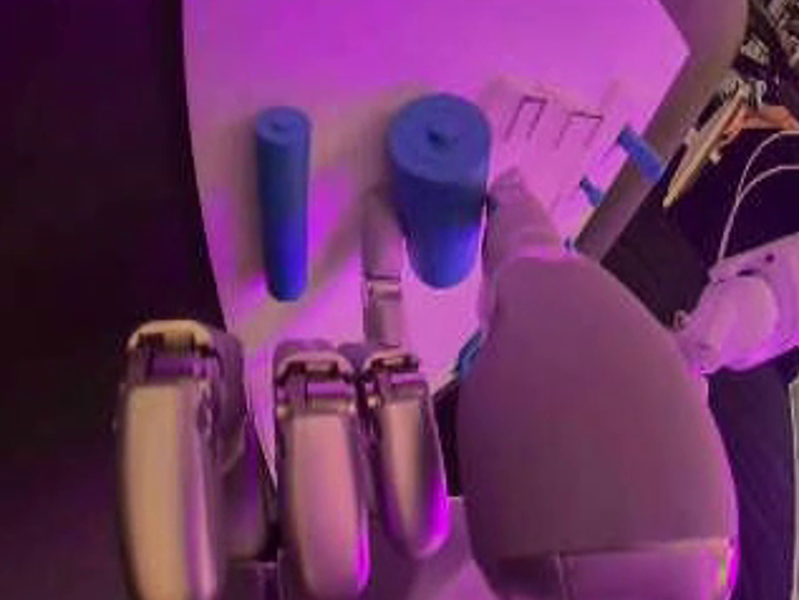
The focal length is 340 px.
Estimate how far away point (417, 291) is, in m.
0.190
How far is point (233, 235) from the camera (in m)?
0.090
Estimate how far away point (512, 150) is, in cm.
14.1
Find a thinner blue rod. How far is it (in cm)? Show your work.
Position in the image: (283, 197)
Edges: (282, 107), (282, 301)
Size in pixels = 301 - 107 = 194 px
Actual size: about 4.7 cm
Depth = focal length * actual size / size in pixels = 340 * 4.7 / 194 = 8.2 cm
